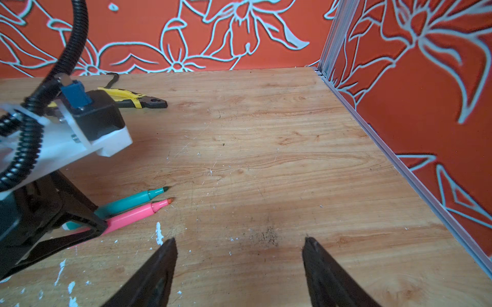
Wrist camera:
The green pen lies at roughly 8.9in from the camera.
Measured against the claw, the green pen lies left.
